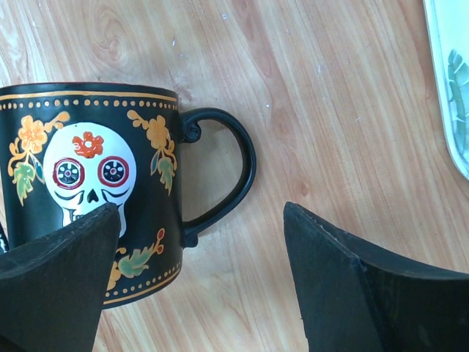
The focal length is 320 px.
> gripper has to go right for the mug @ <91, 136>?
no
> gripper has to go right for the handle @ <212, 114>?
yes
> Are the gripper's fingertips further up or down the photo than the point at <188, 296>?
up
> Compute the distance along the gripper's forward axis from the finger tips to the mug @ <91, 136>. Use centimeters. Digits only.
2.5
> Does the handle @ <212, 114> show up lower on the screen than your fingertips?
no
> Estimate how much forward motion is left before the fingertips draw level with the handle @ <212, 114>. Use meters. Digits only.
0.086
